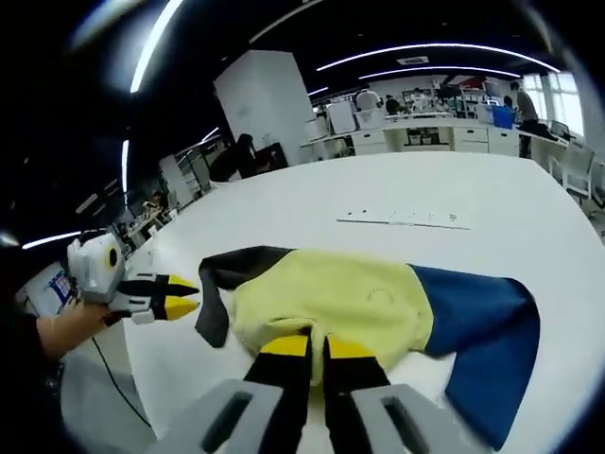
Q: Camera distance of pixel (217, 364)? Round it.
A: 0.22 m
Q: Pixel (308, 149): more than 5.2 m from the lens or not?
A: Nope
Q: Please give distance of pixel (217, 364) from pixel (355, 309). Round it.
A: 0.21 m
